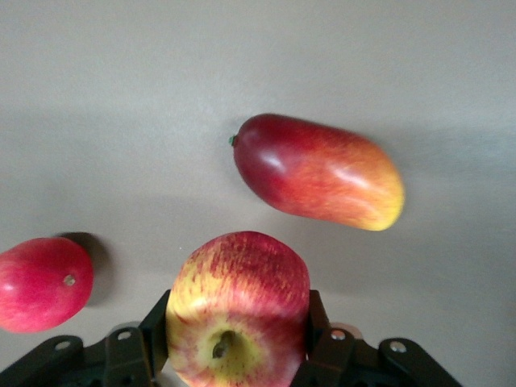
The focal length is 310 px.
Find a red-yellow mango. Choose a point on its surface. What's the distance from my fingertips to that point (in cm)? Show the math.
Where the fingertips would meet: pixel (240, 315), depth ≈ 16.4 cm
Red-yellow mango: pixel (318, 171), depth ≈ 19.2 cm
Ahead = object depth - fingertip depth = 19.2 - 16.4 = 2.8 cm
Right of the fingertips ≈ 4.6 cm
Down from the fingertips ≈ -7.8 cm
Straight-line distance = √(ahead² + right² + down²) = √(2.8² + 4.6² + (-7.8)²) = 9.5 cm
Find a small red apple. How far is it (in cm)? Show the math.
Location: (238, 306)
Edge pixels: (166, 309), (307, 309)
Size in the image = 307 - 166 = 141 px
True size ≈ 5.8 cm
Distance = focal length × true size / size in the image = 310 × 5.8 / 141 = 12.8 cm
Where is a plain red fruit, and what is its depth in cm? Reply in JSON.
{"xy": [40, 284], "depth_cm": 23.4}
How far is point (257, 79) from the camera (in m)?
0.240
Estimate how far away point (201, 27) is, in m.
0.238
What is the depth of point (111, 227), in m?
0.284
